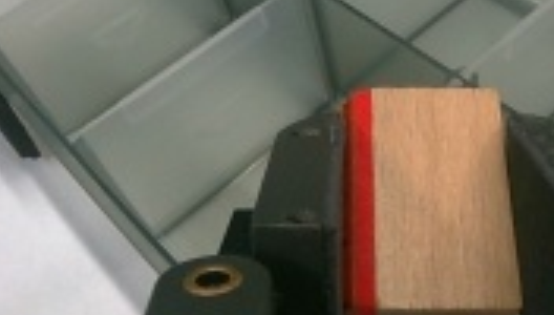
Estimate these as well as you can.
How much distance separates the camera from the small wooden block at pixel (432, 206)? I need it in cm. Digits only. 9.4
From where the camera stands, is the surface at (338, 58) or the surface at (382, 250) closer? surface at (382, 250)
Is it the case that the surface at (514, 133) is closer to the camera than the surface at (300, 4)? yes
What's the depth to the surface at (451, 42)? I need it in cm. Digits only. 19.3
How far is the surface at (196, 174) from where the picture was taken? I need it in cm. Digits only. 17.2
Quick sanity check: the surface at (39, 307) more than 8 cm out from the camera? yes
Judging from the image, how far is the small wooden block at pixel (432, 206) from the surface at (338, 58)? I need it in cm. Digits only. 8.3
